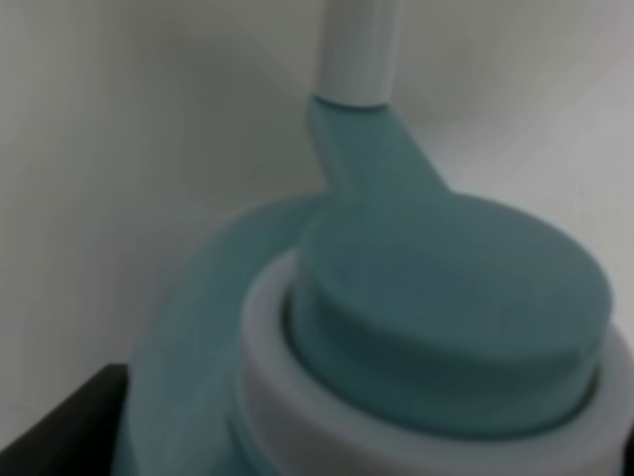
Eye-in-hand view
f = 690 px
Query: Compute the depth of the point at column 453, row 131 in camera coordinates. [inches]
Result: about 6.8 inches
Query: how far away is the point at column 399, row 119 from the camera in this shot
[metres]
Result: about 0.173 metres
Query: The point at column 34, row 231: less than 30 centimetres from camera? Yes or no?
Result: yes
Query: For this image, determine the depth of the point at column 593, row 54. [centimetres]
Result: about 16.5 centimetres
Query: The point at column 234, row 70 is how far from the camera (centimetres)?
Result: about 17.8 centimetres
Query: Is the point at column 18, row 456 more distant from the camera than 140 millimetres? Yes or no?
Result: no
